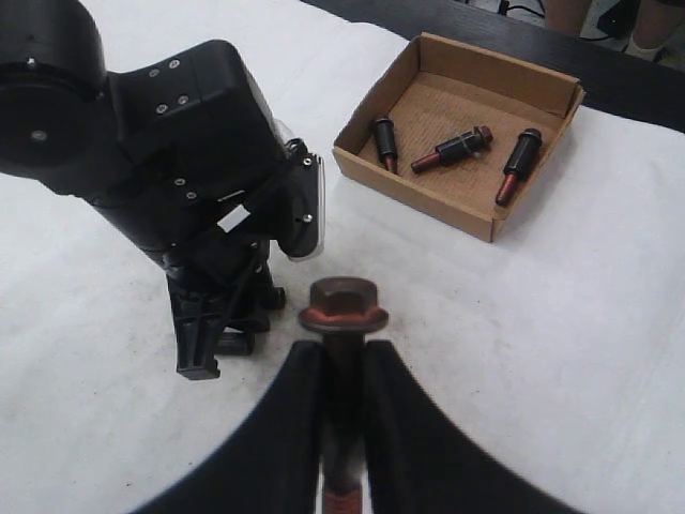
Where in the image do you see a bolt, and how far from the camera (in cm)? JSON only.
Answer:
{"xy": [343, 305], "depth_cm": 11.4}

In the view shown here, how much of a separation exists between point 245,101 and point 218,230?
0.094 meters

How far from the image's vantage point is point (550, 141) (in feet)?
1.500

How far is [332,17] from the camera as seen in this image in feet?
1.919

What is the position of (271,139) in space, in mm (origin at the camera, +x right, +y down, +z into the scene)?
(-36, -47, 265)

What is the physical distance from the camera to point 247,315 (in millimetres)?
395

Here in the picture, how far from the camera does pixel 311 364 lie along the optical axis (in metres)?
0.101

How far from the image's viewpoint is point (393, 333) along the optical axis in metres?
0.406

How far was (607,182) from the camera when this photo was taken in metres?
0.432

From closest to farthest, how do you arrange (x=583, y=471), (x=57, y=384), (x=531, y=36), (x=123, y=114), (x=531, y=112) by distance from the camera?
(x=123, y=114)
(x=583, y=471)
(x=57, y=384)
(x=531, y=112)
(x=531, y=36)

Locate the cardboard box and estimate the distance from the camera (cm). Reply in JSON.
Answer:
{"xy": [459, 130], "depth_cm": 48.2}

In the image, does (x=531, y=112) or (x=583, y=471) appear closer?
(x=583, y=471)

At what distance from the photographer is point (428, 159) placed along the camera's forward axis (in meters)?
0.461

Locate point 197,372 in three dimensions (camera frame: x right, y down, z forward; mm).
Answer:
(-87, 83, 317)

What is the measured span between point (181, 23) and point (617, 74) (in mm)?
476

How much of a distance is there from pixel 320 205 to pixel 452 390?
0.559 ft

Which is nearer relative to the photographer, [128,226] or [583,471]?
[128,226]

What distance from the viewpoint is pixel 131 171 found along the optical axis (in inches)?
9.84
